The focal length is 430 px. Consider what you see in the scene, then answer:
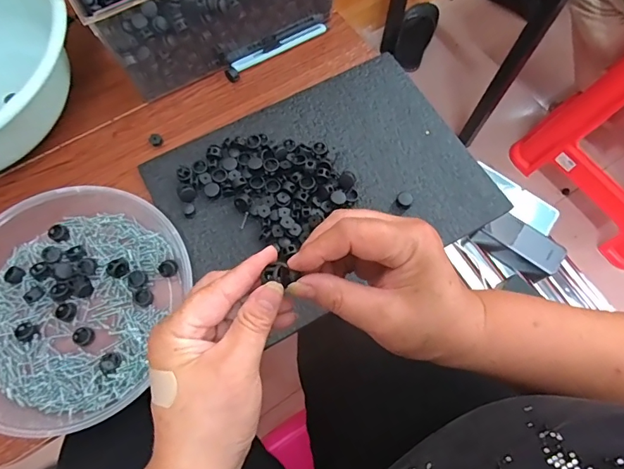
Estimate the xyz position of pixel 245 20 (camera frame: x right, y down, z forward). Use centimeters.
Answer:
(-7.9, -25.5, 51.6)

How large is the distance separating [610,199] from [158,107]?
94.0 centimetres

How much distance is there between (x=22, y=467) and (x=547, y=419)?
3.262 ft

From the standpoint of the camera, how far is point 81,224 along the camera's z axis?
1.533ft

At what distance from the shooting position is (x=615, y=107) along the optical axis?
0.88 meters

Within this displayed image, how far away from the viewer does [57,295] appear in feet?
1.42

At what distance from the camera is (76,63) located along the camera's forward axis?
53.3 cm

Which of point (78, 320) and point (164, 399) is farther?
point (78, 320)

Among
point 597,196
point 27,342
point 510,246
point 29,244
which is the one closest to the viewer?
point 27,342

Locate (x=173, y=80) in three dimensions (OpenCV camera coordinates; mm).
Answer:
(-172, -191, 538)

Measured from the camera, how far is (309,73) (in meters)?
0.55

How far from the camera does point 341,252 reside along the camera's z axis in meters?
0.24

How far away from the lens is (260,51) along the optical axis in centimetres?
56.4

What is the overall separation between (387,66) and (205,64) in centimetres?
23.1

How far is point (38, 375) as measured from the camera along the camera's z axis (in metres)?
0.40

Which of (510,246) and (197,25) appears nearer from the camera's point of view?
(197,25)

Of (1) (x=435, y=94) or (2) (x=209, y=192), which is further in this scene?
(1) (x=435, y=94)

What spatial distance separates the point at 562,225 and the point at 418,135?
74.0 centimetres

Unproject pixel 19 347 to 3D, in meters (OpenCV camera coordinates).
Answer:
(-0.282, 0.109, 0.417)

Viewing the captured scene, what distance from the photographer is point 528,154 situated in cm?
107.7

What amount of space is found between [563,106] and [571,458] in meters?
1.04

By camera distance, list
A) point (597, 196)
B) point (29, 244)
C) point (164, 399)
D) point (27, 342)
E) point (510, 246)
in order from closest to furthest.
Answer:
point (164, 399)
point (27, 342)
point (29, 244)
point (510, 246)
point (597, 196)

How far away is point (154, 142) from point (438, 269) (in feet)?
1.29
